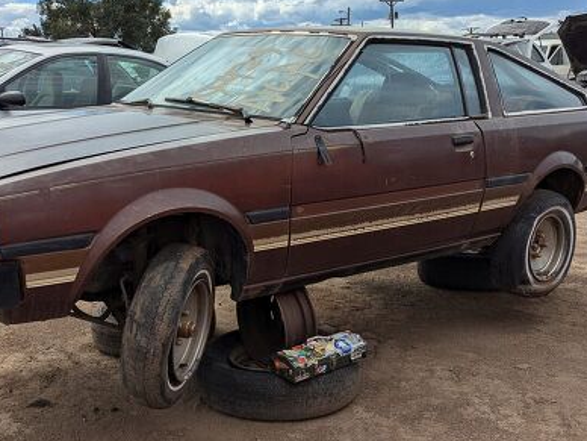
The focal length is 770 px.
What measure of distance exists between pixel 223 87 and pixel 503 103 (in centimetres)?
170

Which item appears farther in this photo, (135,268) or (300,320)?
(300,320)

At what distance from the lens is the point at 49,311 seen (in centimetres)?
279

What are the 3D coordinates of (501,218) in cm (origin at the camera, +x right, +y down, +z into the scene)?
(119, -1, 453)

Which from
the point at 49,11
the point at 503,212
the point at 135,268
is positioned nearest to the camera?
the point at 135,268

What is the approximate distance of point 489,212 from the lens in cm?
442

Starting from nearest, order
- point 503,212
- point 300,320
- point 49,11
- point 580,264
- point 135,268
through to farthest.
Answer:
1. point 135,268
2. point 300,320
3. point 503,212
4. point 580,264
5. point 49,11

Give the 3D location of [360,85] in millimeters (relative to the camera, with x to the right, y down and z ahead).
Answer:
(330, -665, 3829)

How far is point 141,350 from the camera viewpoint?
285 centimetres

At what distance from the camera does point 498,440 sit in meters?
3.40

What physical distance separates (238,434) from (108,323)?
0.75 m

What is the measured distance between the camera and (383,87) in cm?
399

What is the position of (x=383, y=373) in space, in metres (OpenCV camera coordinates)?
(0.47, 0.79, 4.08)

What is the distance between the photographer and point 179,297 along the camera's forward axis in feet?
9.58

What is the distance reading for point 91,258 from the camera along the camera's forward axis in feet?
9.10

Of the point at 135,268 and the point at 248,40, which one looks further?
the point at 248,40

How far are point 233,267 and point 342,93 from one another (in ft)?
3.33

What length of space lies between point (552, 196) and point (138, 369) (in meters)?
2.97

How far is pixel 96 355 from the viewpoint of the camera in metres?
4.16

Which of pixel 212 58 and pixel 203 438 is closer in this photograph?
pixel 203 438

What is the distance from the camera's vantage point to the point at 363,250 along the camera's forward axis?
3774mm

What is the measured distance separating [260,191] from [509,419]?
61.1 inches

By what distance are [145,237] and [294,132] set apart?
808 mm
